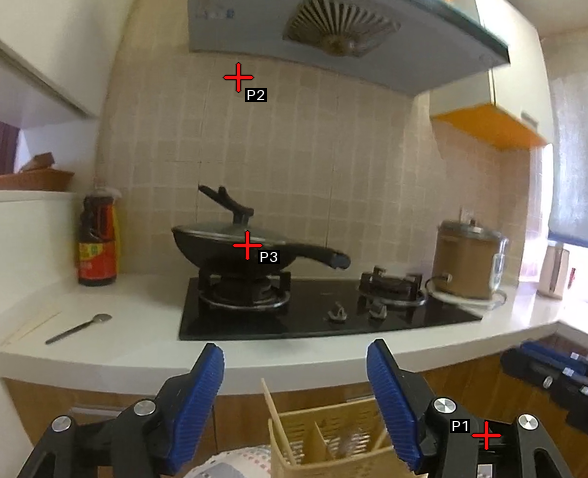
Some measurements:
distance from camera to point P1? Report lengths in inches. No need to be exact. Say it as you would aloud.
two inches
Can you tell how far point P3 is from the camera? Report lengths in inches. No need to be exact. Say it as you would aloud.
twenty-two inches
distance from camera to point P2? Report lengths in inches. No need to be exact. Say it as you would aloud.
thirty-five inches
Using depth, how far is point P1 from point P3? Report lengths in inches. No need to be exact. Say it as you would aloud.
twenty-one inches
